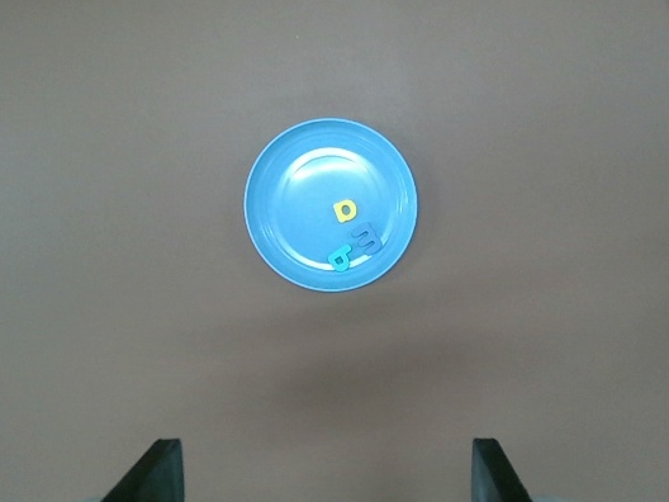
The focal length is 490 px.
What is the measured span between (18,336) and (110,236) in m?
0.17

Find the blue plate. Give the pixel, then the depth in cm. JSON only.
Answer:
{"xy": [300, 195], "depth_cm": 57.9}

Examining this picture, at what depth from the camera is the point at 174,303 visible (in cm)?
60.6

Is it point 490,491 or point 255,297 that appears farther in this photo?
point 255,297

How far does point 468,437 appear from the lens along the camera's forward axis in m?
0.62

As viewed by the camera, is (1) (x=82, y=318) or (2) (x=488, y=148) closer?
(2) (x=488, y=148)

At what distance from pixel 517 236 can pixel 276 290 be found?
0.30 meters

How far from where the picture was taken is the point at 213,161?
58.3 cm

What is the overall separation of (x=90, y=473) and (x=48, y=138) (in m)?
0.42

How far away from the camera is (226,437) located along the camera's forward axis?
627 mm

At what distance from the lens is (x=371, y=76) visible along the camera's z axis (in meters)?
0.57

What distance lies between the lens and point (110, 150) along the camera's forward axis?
585 millimetres

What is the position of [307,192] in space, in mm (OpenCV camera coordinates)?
(-31, -68, 579)

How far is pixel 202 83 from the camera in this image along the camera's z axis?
572 millimetres

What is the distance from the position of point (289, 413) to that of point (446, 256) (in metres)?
0.28

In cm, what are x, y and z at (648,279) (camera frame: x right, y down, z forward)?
(39.1, 3.5, 58.8)

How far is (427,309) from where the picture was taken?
599 mm
